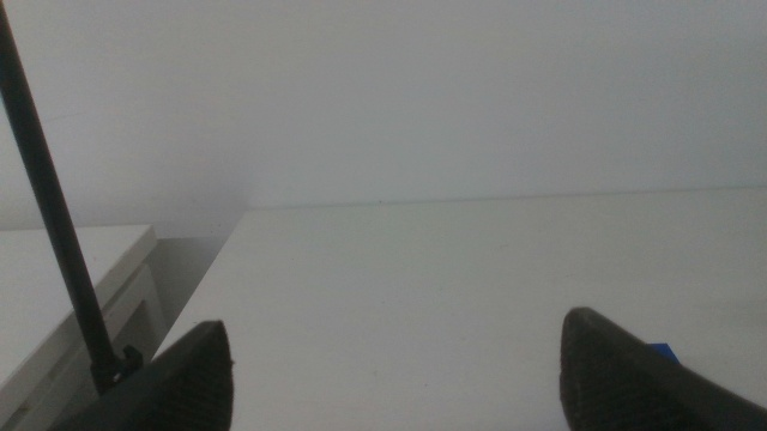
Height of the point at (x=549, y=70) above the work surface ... 147 mm
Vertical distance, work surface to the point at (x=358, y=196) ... 16 mm
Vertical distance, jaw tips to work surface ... 185 mm
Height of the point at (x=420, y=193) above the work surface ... 15 mm
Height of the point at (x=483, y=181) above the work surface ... 26 mm
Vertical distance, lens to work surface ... 262 mm
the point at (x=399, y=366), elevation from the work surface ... 0 mm
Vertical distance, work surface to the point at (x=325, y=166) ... 56 mm
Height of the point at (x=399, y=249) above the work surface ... 0 mm
